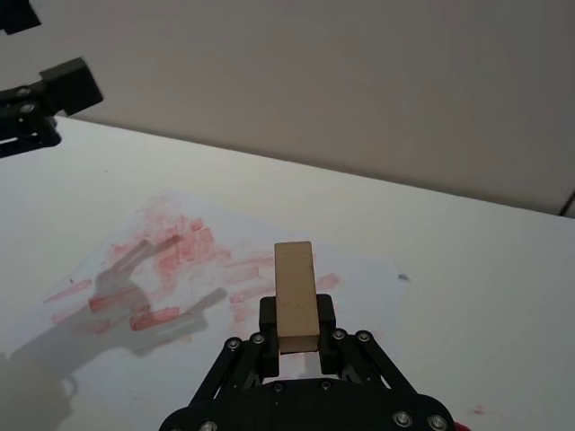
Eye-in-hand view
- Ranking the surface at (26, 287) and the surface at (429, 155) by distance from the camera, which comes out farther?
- the surface at (429, 155)
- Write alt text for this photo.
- A black robotic gripper holds a light-brown block above white paper with red smudges.
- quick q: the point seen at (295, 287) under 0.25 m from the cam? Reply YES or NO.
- YES
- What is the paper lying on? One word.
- Table
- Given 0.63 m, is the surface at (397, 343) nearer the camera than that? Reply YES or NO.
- YES
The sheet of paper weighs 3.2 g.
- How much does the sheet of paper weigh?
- 3.2 g
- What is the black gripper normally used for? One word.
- Grasping
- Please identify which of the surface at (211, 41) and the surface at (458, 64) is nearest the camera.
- the surface at (458, 64)
